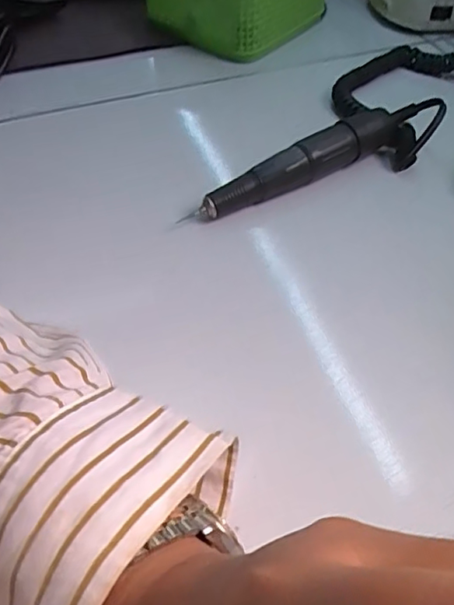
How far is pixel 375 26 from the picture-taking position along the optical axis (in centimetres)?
52.9

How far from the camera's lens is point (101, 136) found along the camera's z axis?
46.0cm

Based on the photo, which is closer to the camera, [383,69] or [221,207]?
[221,207]

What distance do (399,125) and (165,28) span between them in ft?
0.867

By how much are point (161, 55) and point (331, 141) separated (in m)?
0.219

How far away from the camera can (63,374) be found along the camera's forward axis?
21.0 centimetres

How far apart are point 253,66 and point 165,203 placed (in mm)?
144

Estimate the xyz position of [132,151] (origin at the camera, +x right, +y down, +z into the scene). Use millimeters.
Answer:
(-81, -130, 479)

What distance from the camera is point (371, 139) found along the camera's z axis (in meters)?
0.374

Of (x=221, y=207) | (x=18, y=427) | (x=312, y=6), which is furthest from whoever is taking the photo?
(x=312, y=6)

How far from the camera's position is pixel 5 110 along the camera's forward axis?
1.440ft

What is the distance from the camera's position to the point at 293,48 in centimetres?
50.0

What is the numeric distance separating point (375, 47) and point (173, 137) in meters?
0.205

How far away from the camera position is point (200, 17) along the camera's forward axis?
49.3 centimetres

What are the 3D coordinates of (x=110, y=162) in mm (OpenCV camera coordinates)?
(-100, -121, 483)

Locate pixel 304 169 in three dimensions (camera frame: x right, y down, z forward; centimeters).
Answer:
(5.1, -8.6, 35.7)

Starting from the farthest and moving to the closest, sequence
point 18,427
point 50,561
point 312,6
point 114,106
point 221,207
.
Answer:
point 312,6
point 114,106
point 221,207
point 18,427
point 50,561

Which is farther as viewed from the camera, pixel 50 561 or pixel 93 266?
pixel 93 266

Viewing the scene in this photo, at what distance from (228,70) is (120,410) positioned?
35.0cm

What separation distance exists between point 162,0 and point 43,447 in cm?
46.1

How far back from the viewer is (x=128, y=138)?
469 millimetres

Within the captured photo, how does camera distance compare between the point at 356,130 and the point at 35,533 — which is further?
the point at 356,130

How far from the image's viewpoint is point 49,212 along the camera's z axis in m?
0.510
